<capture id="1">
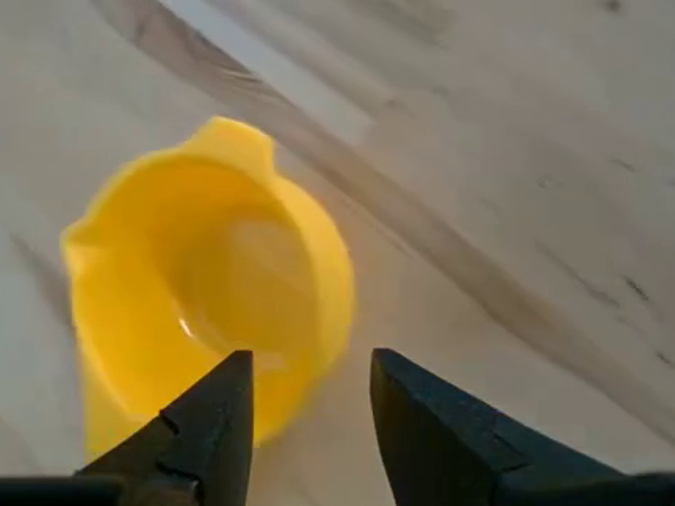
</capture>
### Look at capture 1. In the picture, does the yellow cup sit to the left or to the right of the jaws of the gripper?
left

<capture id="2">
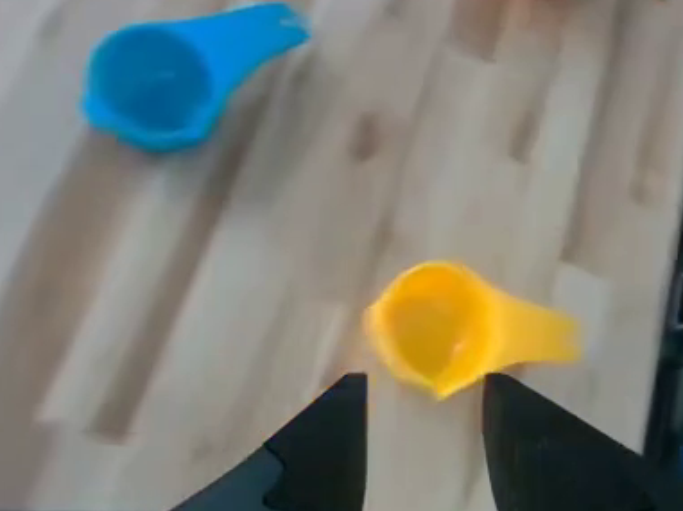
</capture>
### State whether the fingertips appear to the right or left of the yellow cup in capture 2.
left

